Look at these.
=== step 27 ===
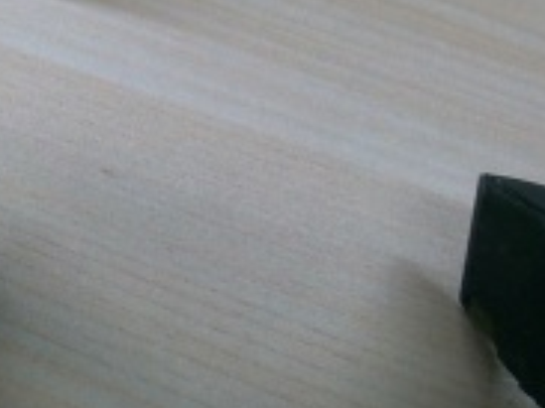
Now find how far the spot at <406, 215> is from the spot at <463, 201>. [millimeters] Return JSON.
{"result_mm": 11}

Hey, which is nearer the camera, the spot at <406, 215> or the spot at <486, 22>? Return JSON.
{"result": "spot at <406, 215>"}

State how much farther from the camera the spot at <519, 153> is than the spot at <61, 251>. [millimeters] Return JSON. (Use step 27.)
{"result_mm": 24}

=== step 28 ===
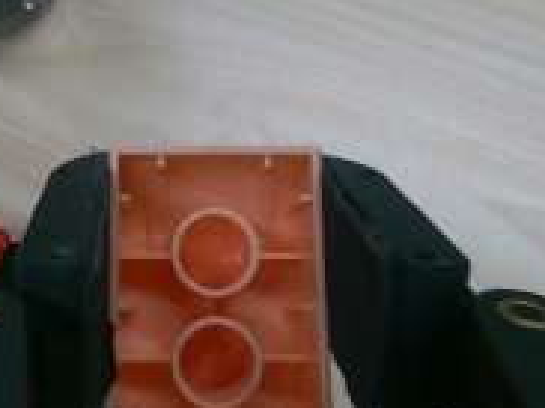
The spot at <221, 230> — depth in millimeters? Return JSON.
{"result_mm": 93}

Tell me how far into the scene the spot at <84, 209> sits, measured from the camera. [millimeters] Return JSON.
{"result_mm": 80}

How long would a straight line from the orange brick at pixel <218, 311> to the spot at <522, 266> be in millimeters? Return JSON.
{"result_mm": 127}

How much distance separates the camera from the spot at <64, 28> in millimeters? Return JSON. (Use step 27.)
{"result_mm": 123}

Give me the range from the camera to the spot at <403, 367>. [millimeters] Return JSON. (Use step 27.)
{"result_mm": 105}

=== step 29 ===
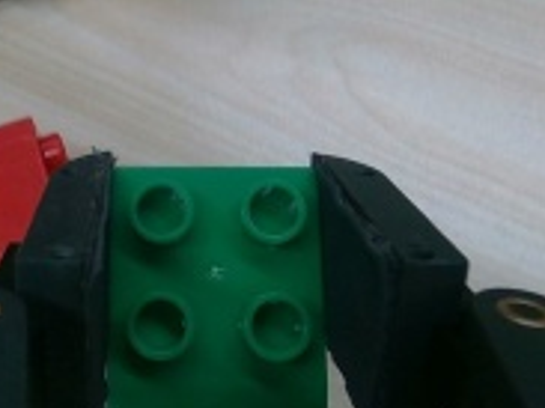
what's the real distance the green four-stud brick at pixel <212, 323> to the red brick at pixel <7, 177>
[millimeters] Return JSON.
{"result_mm": 72}

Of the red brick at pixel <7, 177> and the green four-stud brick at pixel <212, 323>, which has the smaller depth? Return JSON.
{"result": "green four-stud brick"}

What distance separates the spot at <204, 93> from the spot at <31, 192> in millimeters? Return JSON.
{"result_mm": 64}

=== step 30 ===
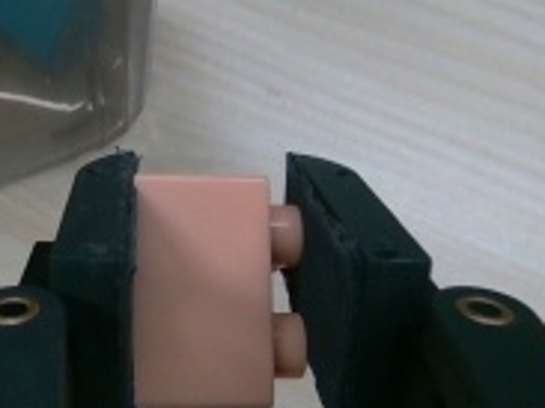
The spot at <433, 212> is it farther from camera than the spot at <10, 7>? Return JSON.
{"result": true}

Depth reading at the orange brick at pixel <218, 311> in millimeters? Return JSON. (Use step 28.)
{"result_mm": 92}

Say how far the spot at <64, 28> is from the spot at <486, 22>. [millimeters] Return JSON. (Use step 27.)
{"result_mm": 87}

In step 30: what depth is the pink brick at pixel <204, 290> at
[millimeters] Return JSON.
{"result_mm": 81}

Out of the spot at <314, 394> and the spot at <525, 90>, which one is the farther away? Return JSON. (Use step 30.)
{"result": "spot at <525, 90>"}

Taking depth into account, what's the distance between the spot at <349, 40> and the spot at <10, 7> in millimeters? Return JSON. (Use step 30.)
{"result_mm": 150}

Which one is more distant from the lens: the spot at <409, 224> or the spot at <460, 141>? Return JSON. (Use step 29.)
{"result": "spot at <460, 141>"}

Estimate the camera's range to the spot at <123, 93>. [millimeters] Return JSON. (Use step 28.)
{"result_mm": 195}

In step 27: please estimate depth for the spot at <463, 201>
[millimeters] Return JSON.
{"result_mm": 120}

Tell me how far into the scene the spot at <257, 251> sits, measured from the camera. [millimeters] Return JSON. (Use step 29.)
{"result_mm": 95}

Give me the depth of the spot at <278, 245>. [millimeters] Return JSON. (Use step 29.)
{"result_mm": 95}

